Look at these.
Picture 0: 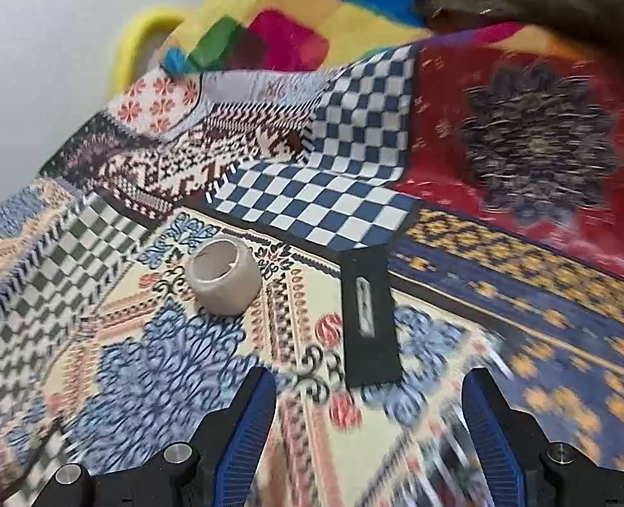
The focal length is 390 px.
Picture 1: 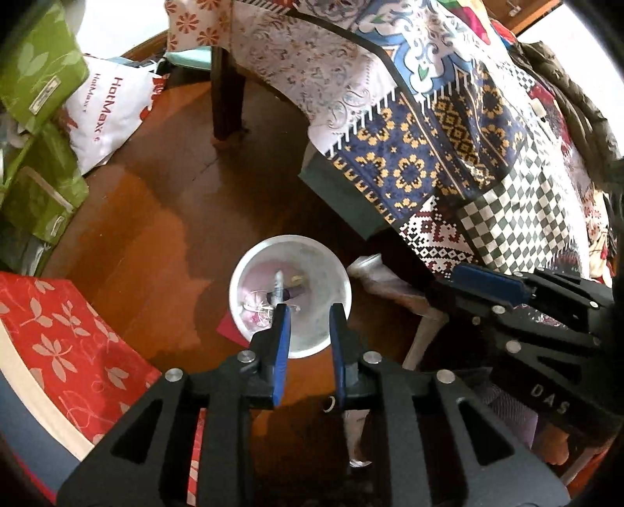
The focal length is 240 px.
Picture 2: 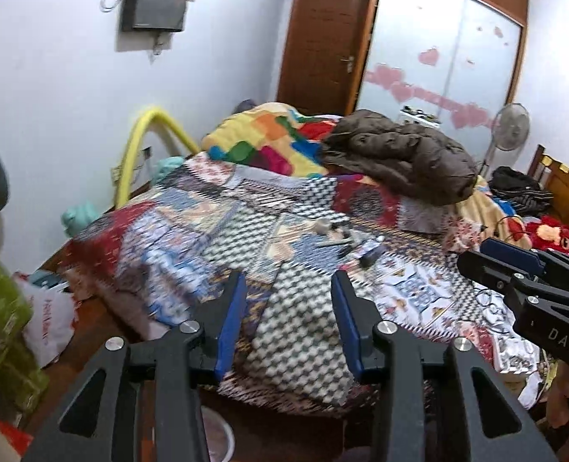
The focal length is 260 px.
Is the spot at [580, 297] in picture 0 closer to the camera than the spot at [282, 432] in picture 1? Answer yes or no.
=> Yes
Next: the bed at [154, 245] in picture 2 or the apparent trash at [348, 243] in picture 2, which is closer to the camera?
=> bed
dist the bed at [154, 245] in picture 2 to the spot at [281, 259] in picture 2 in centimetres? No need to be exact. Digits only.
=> 26
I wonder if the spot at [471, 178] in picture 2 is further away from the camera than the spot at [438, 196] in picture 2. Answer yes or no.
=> No
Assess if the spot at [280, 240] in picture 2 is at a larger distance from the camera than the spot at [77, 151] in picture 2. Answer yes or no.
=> No
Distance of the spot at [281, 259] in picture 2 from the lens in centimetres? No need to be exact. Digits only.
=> 54
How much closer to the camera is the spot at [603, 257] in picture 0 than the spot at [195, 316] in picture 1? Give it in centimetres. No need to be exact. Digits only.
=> 27
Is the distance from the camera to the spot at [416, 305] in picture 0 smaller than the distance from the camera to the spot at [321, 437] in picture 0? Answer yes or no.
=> No
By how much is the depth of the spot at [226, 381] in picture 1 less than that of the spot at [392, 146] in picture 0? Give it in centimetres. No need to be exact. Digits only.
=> 24
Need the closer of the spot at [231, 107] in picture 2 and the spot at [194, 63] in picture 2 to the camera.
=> spot at [194, 63] in picture 2
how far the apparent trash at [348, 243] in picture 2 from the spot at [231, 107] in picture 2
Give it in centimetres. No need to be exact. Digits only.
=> 198
